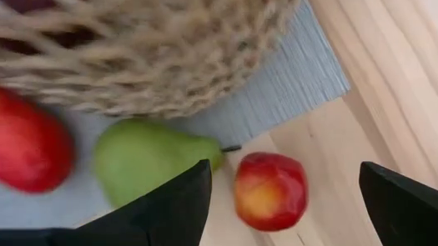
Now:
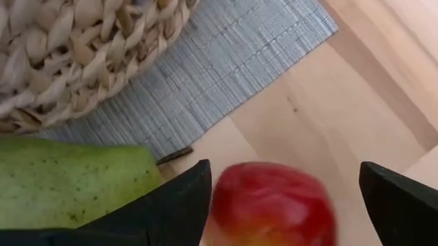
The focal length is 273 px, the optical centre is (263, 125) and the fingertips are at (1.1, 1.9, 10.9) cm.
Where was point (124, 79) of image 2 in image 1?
[216, 100]
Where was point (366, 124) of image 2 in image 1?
[354, 155]
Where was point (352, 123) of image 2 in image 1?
[346, 152]
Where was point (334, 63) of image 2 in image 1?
[343, 111]
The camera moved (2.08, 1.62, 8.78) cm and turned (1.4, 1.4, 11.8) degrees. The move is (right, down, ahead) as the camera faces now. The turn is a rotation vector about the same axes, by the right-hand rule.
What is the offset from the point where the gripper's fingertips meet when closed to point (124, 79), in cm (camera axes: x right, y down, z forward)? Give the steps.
Same point in image 1: (216, 100)
Lens distortion: small
Corrected for the turn = (216, 100) rotated by (-1.4, -1.4, -11.8) degrees = (206, 117)
Shift in x = 206 − 124 = 82 px
Pixels from centre = 206 − 263 = -57 px
Depth = (focal length × move right − pixels from centre × move ahead) / shift = (273 × 2.08 − (-57) × 8.78) / 82 = (567.84 − (-500.46)) / 82 = 1068.3 / 82 = 13.0 cm
Right of the camera = (x − centre x) × depth / focal length = (124 − 263) × 13.0 / 273 = -6.6 cm
Down from the camera = (y − centre y) × depth / focal length = (79 − 125) × 13.0 / 273 = -2.2 cm
Offset = (right, down, depth) − fingertips = (-6.6, -2.2, 13.0) − (1.1, 1.9, 10.9) = (-7.7, -4.1, 2.1) cm
Between the fingers? no
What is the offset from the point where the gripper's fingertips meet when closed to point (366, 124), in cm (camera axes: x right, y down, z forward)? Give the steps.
Same point in image 1: (354, 155)
Lens distortion: small
Corrected for the turn = (354, 155) rotated by (-1.4, -1.4, -11.8) degrees = (352, 143)
Shift in y = 143 − 124 = 19 px
Pixels from centre = 143 − 125 = 18 px
Depth = (focal length × move down − pixels from centre × move ahead) / shift = (273 × 1.62 − 18 × 8.78) / 19 = (442.26 − 158.04) / 19 = 284.22 / 19 = 15.0 cm
Right of the camera = (x − centre x) × depth / focal length = (366 − 263) × 15.0 / 273 = 5.7 cm
Down from the camera = (y − centre y) × depth / focal length = (124 − 125) × 15.0 / 273 = -0.1 cm
Offset = (right, down, depth) − fingertips = (5.7, -0.1, 15.0) − (1.1, 1.9, 10.9) = (4.6, -2.0, 4.1) cm
Between the fingers? no
